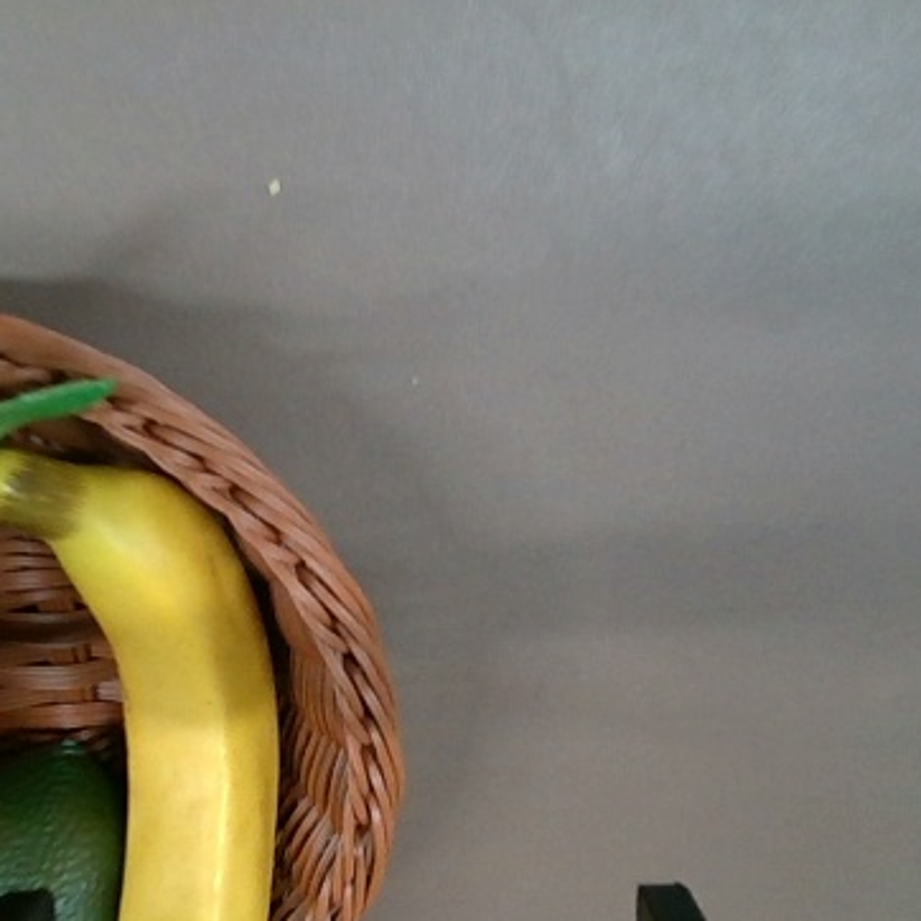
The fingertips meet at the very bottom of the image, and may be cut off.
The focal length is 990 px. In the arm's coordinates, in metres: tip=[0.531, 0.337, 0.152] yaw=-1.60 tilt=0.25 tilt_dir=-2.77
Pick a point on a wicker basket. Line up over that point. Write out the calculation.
Wicker basket: at (344, 695)
Where the gripper would land: (329, 662)
Offset right in the image ≈ 0.003 m
Offset up in the image ≈ -0.009 m
Image right, in the arm's axes = (cos(yaw), sin(yaw)) = (cos(-1.60), sin(-1.60)) = (-0.029, -1.000)
Image up, in the arm's axes = (-sin(yaw), cos(yaw)) = (1.000, -0.029)
Move = offset right * image right + offset up * image up = 0.003 * (-0.029, -1.000) + (-0.009) * (1.000, -0.029) = (-0.009, -0.003) m
Target = tip + move = (0.531, 0.337) + (-0.009, -0.003) = (0.522, 0.334) m
Distance to move = sqrt((-0.009)^2 + (-0.003)^2) = 0.009 m
Already lined up (within 0.02 m)? 0.009 < 0.02, so yes
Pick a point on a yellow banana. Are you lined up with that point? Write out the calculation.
Yellow banana: at (192, 772)
Where the gripper would land: (329, 662)
Offset right in the image ≈ -0.037 m
Offset up in the image ≈ -0.029 m
Image right, in the arm's axes = (cos(yaw), sin(yaw)) = (cos(-1.60), sin(-1.60)) = (-0.029, -1.000)
Image up, in the arm's axes = (-sin(yaw), cos(yaw)) = (1.000, -0.029)
Move = offset right * image right + offset up * image up = -0.037 * (-0.029, -1.000) + (-0.029) * (1.000, -0.029) = (-0.028, 0.038) m
Target = tip + move = (0.531, 0.337) + (-0.028, 0.038) = (0.503, 0.375) m
Distance to move = sqrt((-0.028)^2 + 0.038^2) = 0.047 m
Lined up (within 0.02 m)? 0.047 >= 0.02, so no
